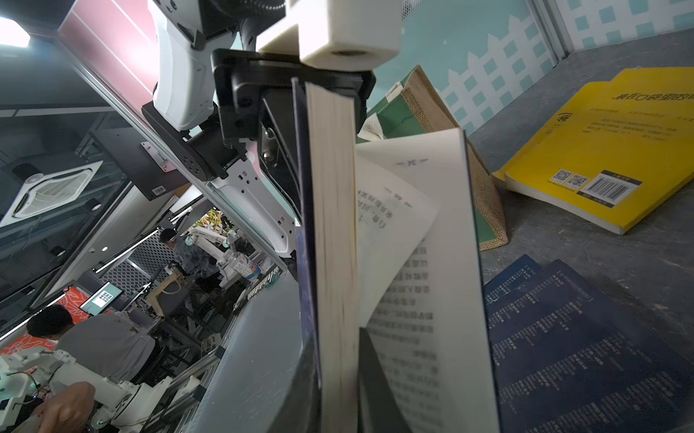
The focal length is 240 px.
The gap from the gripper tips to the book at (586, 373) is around 202 millimetres.
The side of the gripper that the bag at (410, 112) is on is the right.
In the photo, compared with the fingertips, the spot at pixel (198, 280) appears higher.
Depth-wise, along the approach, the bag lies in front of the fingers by 255 millimetres.
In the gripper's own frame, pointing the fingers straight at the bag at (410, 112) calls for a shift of 83 millimetres to the right and 54 millimetres up.
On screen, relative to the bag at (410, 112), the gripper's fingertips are lower.
